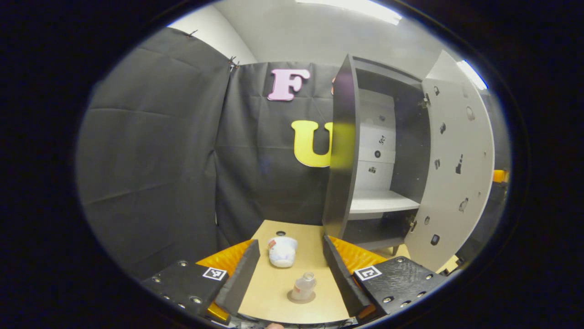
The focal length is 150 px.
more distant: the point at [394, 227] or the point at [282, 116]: The point at [282, 116]
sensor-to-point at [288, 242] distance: 61 centimetres
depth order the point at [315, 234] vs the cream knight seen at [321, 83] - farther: No cream knight in view
